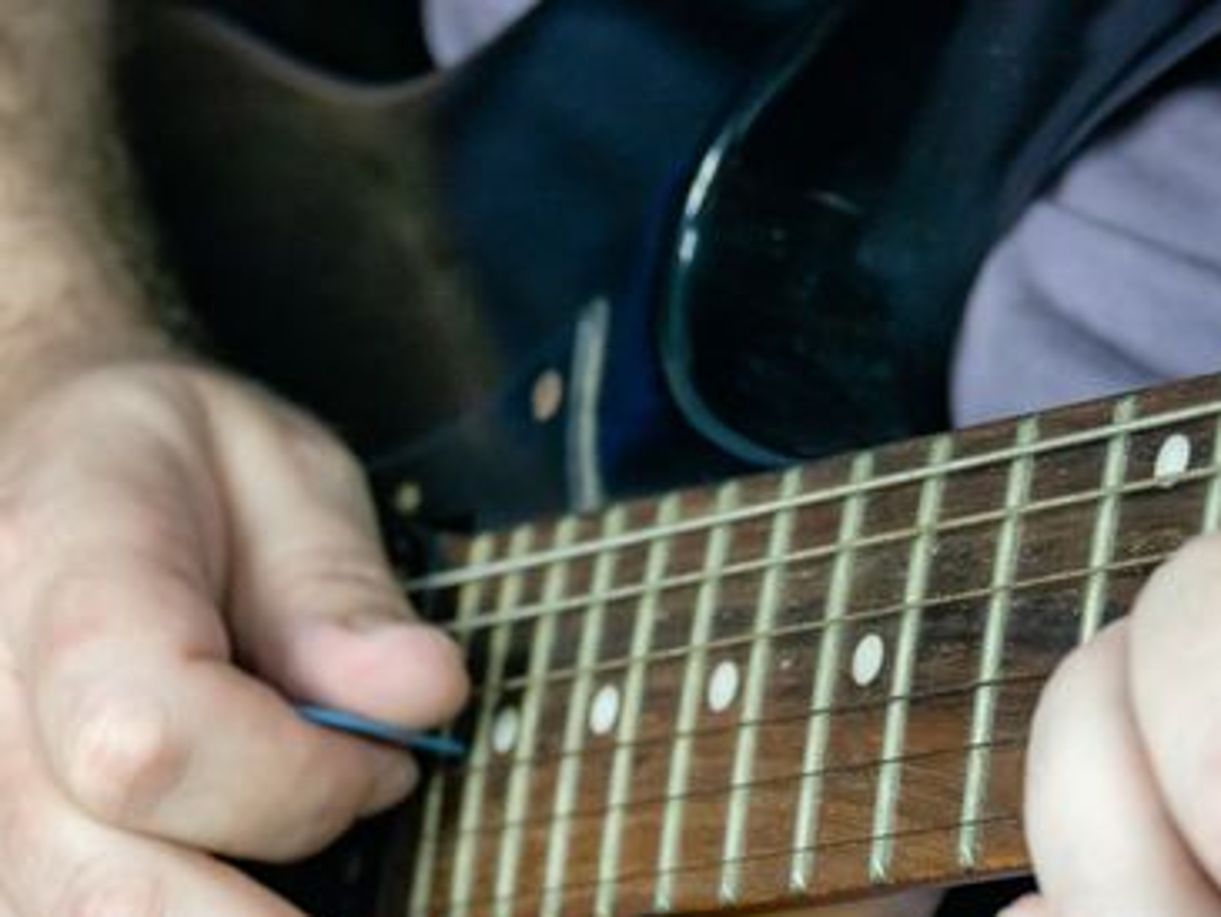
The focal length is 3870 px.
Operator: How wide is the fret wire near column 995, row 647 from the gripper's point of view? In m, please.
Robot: 0.003 metres
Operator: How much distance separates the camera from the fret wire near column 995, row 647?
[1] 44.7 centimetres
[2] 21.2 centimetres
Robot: 1
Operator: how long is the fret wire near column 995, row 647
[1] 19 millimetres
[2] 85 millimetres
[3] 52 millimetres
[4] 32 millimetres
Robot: 3
